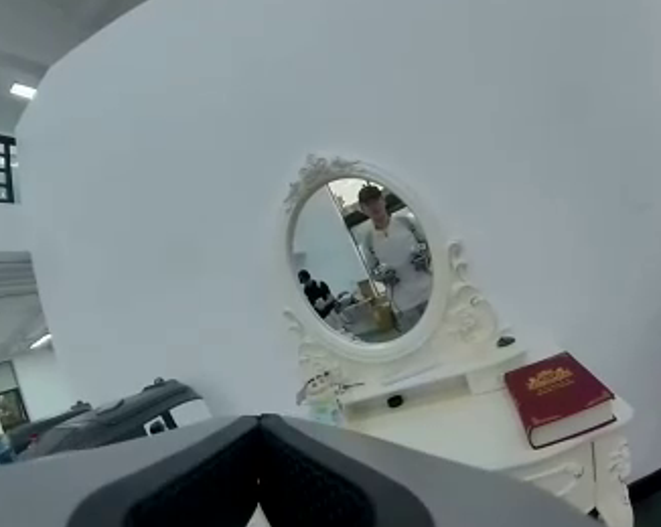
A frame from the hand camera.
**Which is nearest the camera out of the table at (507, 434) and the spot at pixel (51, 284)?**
table at (507, 434)

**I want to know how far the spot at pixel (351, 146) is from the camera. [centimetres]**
99.4

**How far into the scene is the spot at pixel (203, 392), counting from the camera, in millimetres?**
1187

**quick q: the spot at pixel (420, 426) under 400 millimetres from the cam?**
no

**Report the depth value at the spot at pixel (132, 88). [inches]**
48.8

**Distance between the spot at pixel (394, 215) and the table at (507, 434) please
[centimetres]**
70.3

